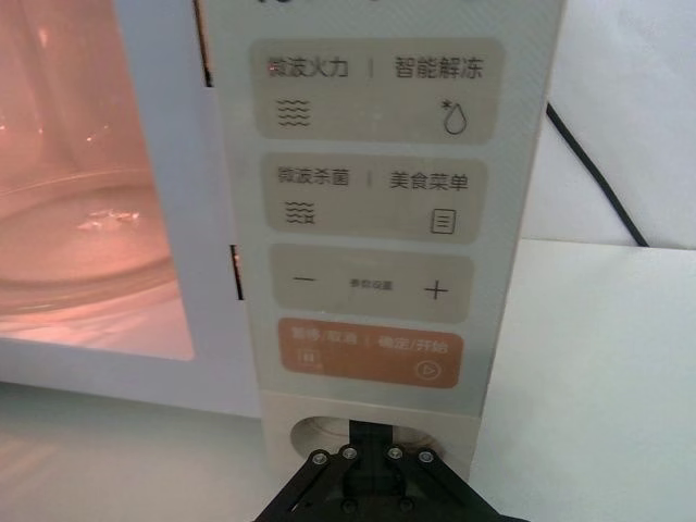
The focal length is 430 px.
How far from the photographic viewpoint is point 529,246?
39.7 centimetres

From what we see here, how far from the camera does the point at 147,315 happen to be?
0.219m

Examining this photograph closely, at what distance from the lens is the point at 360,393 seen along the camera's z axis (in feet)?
0.475

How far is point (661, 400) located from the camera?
9.12 inches

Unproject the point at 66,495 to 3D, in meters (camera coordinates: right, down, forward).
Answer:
(-0.123, 0.101, 0.186)

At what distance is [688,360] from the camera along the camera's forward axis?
0.848 ft

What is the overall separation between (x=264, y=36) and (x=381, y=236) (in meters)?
0.056

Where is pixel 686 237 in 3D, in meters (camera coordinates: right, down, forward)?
(0.299, -0.023, 0.373)

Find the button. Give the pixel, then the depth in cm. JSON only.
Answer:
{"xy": [421, 444], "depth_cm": 15.6}

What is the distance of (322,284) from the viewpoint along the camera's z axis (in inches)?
4.96

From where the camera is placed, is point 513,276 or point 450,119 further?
point 513,276

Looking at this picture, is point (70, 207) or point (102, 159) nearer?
point (70, 207)

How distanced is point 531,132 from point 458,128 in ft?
0.053

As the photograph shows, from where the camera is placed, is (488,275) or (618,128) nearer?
(488,275)

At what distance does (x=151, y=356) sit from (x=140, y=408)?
0.056m

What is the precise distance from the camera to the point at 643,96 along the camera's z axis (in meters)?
0.327

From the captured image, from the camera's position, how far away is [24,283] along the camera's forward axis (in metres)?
0.245

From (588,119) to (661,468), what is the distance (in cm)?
26.4
